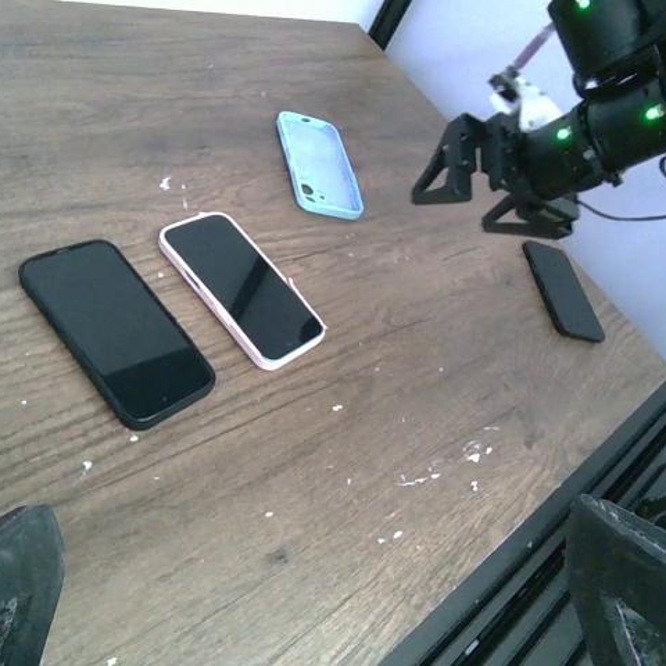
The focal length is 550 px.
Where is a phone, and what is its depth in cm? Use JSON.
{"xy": [126, 340], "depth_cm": 38.0}
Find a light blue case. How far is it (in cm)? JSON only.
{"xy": [323, 179], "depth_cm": 59.2}
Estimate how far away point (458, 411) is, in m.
0.49
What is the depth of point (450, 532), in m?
0.41
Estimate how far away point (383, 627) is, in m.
0.35
